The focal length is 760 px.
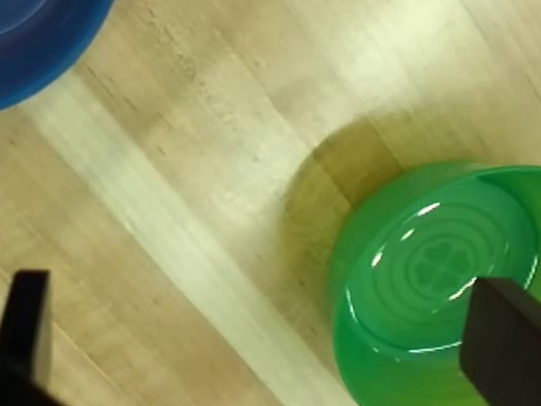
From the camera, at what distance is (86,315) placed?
12.82 inches

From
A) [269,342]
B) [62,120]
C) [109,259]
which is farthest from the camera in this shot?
[269,342]

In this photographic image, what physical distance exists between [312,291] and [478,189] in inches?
3.16

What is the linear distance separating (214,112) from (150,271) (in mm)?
74

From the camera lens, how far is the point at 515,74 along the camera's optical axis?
32.6 centimetres

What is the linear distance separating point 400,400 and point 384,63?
14.1 cm

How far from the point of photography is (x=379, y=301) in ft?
1.140

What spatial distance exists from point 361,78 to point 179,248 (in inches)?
3.97

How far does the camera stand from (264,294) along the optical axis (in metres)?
0.339

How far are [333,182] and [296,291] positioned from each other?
2.03 inches

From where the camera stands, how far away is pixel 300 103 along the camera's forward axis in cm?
31.2

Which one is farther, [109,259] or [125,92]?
[109,259]

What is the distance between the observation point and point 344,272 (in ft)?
0.997

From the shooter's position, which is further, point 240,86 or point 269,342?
point 269,342

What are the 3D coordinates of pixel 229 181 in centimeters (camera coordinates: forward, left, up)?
(31.7, 1.8, 0.9)

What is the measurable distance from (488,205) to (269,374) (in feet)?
0.392

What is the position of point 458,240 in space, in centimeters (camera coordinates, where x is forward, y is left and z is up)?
(34.6, -7.8, -1.6)

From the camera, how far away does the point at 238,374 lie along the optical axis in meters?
0.351

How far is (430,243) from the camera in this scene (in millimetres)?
343

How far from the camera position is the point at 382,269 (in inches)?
13.49

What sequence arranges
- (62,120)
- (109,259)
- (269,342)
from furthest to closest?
(269,342), (109,259), (62,120)

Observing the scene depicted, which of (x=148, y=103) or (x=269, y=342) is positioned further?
(x=269, y=342)

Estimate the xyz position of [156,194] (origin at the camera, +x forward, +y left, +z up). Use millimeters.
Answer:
(313, 47, 4)
